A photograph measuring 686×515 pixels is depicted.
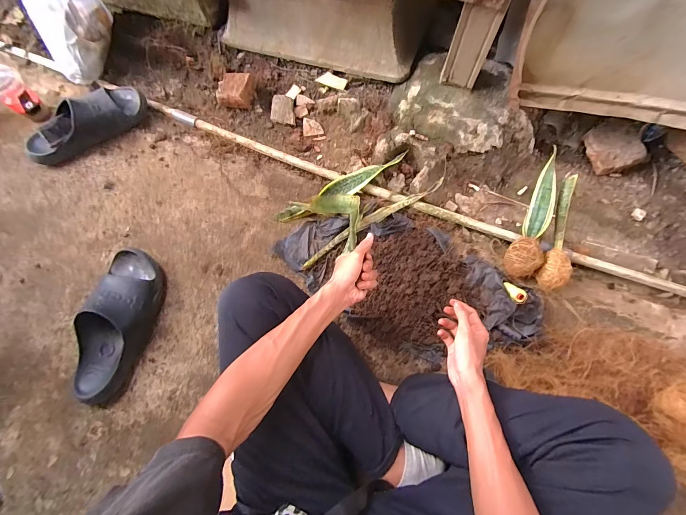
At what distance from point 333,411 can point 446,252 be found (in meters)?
0.422

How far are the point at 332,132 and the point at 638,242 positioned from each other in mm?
777

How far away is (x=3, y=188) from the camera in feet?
2.624

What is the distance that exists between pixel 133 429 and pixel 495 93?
105.9cm

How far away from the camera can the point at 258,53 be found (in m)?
0.880

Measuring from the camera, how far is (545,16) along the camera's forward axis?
1.907 ft

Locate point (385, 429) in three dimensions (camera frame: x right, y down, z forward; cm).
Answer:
(6.7, 27.4, 50.1)

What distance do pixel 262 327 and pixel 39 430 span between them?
1.891 ft

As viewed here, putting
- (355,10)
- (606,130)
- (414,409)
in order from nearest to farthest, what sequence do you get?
(414,409) < (355,10) < (606,130)

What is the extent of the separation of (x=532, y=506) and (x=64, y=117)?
117.1 cm

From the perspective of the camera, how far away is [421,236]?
726mm

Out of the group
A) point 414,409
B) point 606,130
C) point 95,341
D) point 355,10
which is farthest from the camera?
point 606,130

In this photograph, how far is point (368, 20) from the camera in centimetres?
72.1

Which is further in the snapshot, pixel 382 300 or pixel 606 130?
pixel 606 130

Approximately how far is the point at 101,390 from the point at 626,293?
1116mm

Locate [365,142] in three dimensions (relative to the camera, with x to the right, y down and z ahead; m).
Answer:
(0.055, -0.280, 0.767)

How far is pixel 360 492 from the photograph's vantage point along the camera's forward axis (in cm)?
45.4

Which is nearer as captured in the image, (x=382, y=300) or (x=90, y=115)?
(x=382, y=300)

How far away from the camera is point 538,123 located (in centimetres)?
80.4

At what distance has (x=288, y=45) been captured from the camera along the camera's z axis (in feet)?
2.705

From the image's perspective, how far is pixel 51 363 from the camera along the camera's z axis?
2.209ft

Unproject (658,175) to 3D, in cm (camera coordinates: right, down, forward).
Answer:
(79.1, -20.6, 78.8)

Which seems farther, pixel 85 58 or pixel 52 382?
pixel 85 58
